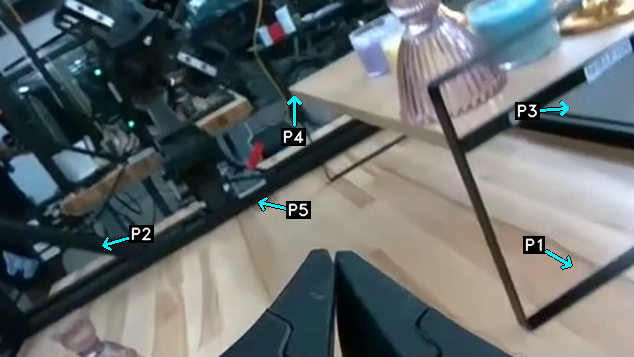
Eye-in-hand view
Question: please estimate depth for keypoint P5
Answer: around 28.9 inches

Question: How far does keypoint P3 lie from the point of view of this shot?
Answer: around 20.4 inches

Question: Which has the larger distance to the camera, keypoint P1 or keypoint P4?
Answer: keypoint P4

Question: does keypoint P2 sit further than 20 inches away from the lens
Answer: yes

